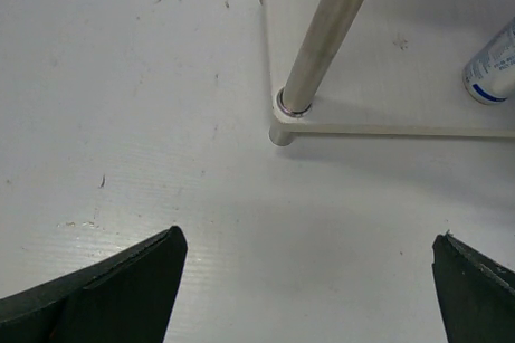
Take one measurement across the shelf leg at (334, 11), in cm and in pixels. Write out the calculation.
Actual span ~ 2.2 cm
Edge pixels: (319, 5), (352, 20)
Apparent span = sqrt((352 - 319)**2 + (20 - 5)**2) = 36 px
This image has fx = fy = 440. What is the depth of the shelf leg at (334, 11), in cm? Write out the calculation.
Depth = focal length * actual span / apparent span = 440 * 2.2 / 36 = 26.9 cm
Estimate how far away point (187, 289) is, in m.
0.362
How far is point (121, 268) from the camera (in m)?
0.106
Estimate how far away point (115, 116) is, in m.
0.388
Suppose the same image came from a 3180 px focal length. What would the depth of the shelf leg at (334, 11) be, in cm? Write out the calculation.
Depth = focal length * actual span / apparent span = 3180 * 2.2 / 36 = 194.3 cm
